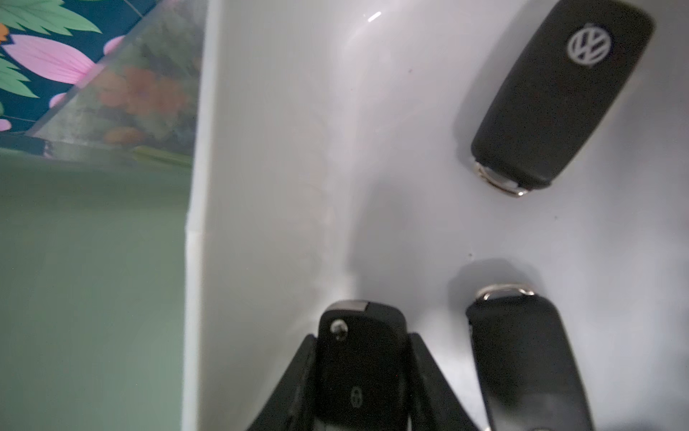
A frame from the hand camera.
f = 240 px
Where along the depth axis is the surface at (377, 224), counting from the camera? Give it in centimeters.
12.3
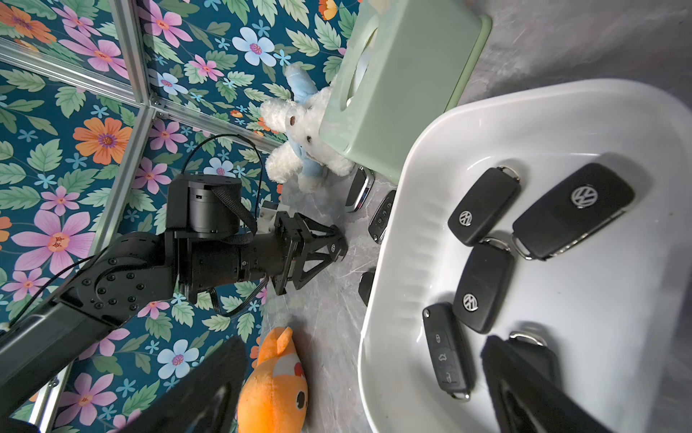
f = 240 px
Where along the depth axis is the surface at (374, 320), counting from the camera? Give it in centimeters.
21.7
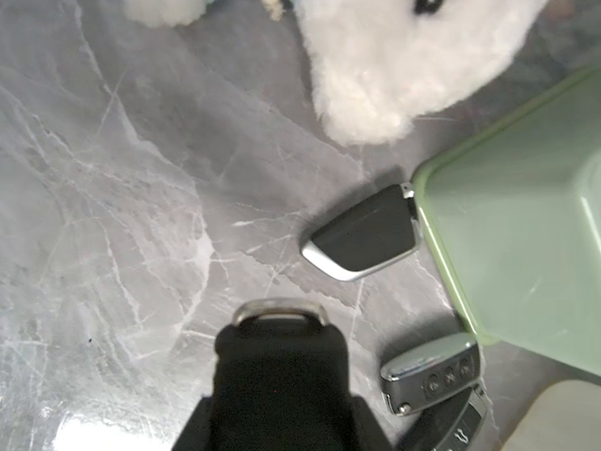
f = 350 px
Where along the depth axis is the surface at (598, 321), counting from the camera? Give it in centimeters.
16.1
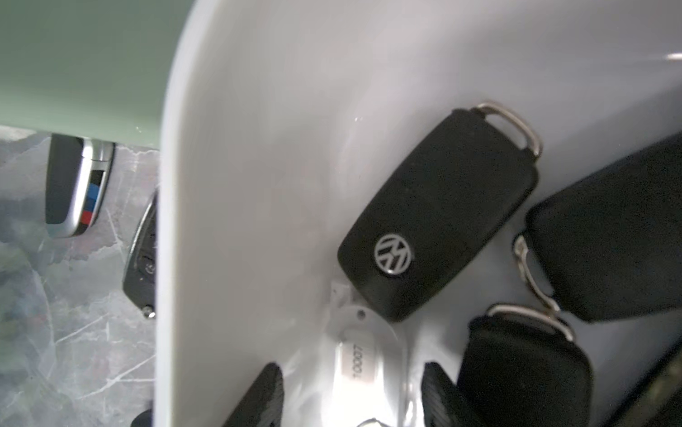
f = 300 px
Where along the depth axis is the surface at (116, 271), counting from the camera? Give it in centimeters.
18.1
